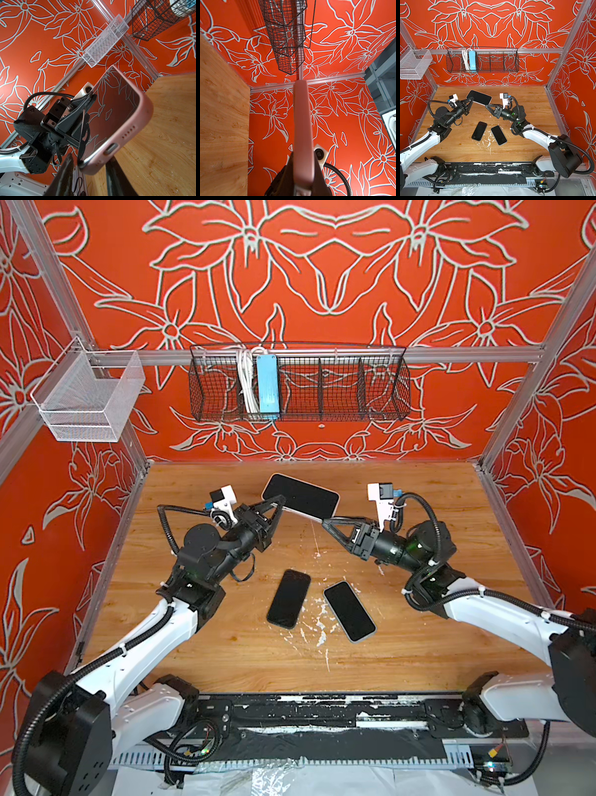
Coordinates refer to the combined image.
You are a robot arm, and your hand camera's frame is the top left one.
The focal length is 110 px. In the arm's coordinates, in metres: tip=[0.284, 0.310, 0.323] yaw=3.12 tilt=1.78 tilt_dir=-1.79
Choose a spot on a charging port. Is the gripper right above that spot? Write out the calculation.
Charging port: pixel (111, 148)
Going straight down, the gripper lands at: (88, 157)
Offset right in the picture ≈ 0.025 m
Offset up in the picture ≈ -0.019 m (as if seen from straight overhead; perspective puts the point's pixel above the landing spot)
Picture right, in the arm's axes = (cos(yaw), sin(yaw)) = (cos(3.12), sin(3.12)) = (-1.000, 0.022)
Picture up, in the arm's axes = (-sin(yaw), cos(yaw)) = (-0.022, -1.000)
Move = offset right × picture right + offset up × picture up = 0.025 × (-1.000, 0.022) + (-0.019) × (-0.022, -1.000) = (-0.025, 0.020) m
New position = tip + move = (0.284, 0.310) + (-0.025, 0.020) = (0.259, 0.330) m
Distance to move = √((-0.025)² + 0.020²) = 0.032 m
Lined up (within 0.02 m)? 0.032 ≥ 0.02, so no
